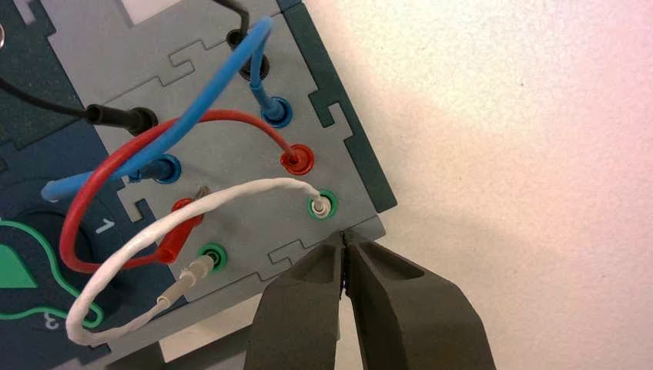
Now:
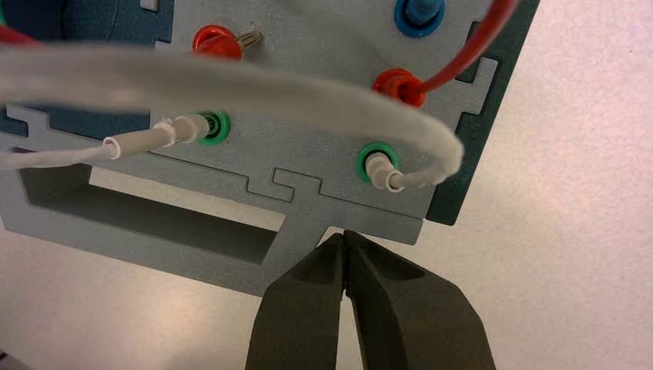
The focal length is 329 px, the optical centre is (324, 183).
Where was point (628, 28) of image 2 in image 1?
[392, 116]
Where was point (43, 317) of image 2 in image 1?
out of view
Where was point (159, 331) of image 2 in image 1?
out of view
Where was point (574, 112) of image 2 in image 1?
hidden
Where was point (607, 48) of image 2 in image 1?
[384, 131]
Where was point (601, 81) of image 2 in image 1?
[389, 153]
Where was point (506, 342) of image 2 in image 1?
out of view
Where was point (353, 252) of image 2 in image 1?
on the gripper
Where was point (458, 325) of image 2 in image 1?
on the gripper
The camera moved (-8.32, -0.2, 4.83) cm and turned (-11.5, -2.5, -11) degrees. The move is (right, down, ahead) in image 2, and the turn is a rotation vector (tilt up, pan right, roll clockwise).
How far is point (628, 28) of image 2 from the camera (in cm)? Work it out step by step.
Match in image 1: (392, 116)
Lens distortion: small
Without the rotation = (392, 116) rotated by (11.5, 2.5, 11) degrees = (431, 60)
Shift in x = 431 - 628 = -197 px
Pixels from centre = 431 - 324 = 107 px
Depth = (focal length * move right - pixels from centre * move ahead) / shift = (329 * (-8.32) - 107 * 4.83) / (-197) = (-2737.28 - 516.81) / (-197) = -3254.09 / (-197) = 16.5 cm
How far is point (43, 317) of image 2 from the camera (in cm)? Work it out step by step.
Match in image 1: out of view, so can't triangulate
Depth ~ 26.6 cm
